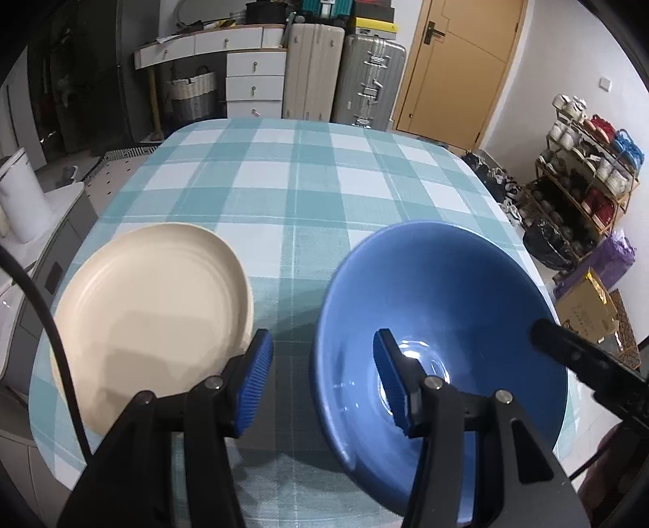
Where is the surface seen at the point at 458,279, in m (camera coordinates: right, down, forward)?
(0.102, 0.007, 0.168)

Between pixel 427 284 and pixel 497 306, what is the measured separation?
6.5 cm

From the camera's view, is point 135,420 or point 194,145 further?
point 194,145

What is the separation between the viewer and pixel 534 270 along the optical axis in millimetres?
306

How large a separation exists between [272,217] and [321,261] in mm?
84

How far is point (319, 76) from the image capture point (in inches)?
43.43

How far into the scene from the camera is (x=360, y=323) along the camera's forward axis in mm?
146

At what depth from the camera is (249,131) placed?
0.435 m

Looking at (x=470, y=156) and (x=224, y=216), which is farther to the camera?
(x=470, y=156)

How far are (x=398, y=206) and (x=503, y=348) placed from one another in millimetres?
239

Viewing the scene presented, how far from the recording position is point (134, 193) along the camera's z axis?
28.7 centimetres

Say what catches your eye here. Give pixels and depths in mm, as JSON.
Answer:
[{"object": "blue bowl", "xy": [438, 321], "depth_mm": 179}, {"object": "cream plates", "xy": [150, 308], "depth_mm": 181}, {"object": "checked tablecloth", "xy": [292, 183], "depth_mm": 334}]

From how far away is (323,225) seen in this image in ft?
0.946

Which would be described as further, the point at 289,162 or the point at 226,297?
the point at 289,162

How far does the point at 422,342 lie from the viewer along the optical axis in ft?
0.593

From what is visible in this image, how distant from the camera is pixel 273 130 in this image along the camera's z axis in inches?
17.50

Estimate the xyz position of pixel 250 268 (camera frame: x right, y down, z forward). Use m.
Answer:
(-0.070, -0.001, 0.237)

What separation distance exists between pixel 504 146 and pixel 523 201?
0.725m
